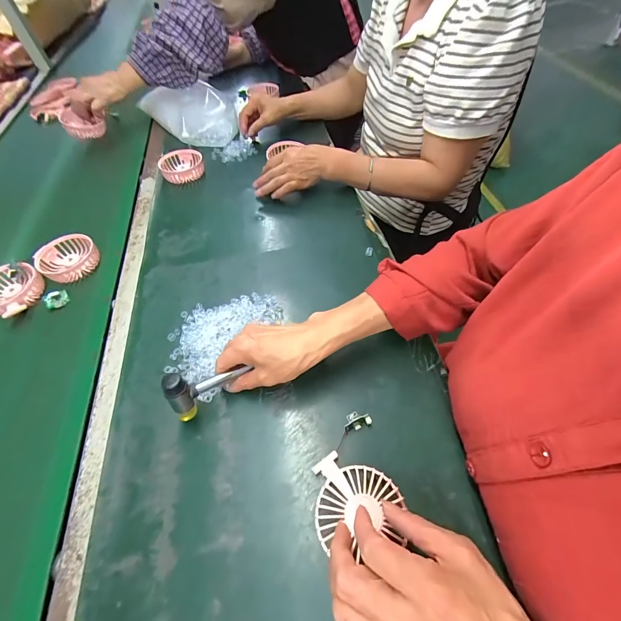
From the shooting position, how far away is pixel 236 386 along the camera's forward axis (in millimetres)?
365

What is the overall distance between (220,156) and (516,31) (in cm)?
55.7

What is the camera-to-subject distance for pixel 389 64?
22.77 inches

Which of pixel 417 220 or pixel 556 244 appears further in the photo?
pixel 417 220

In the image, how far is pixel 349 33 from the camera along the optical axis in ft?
2.924

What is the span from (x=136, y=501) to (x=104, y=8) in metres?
2.154

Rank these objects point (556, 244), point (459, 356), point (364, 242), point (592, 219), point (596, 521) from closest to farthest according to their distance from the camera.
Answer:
point (596, 521) → point (592, 219) → point (556, 244) → point (459, 356) → point (364, 242)

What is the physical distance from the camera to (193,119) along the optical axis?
0.721 meters

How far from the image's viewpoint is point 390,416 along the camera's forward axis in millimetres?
359

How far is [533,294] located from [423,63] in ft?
1.514

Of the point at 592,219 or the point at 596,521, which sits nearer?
the point at 596,521

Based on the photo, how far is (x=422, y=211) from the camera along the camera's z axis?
26.50 inches

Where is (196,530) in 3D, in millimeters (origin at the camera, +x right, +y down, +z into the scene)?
(-113, 217, 304)

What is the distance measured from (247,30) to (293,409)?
1.109 metres

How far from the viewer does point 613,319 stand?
0.650ft

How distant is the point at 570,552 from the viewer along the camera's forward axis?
195 mm

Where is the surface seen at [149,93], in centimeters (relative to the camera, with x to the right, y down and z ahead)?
(-37.6, -50.9, 72.4)

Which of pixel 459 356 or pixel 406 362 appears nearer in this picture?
pixel 459 356

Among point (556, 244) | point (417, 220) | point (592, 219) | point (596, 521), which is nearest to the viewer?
point (596, 521)

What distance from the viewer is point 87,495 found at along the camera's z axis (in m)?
0.330

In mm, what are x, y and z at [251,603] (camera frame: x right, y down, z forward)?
(-52, 260, 274)

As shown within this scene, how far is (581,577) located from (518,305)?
189 mm

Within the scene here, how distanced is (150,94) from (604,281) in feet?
2.985
